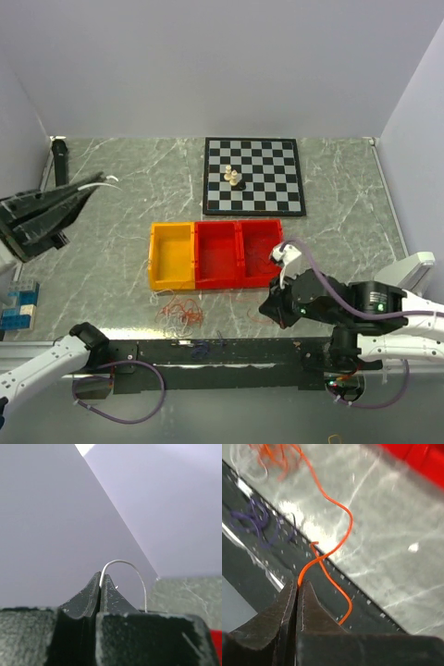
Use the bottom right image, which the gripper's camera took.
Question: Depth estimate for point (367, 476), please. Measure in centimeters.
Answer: The depth is 30.3 centimeters.

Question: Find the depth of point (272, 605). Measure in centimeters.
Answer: Close to 10.3 centimeters.

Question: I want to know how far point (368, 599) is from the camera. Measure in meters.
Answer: Roughly 0.309 meters.

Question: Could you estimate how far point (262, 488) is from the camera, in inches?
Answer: Point (262, 488) sits about 13.4 inches away.

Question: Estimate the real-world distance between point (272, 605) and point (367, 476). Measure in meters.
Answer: approx 0.236 meters

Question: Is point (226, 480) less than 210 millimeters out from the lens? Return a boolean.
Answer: False

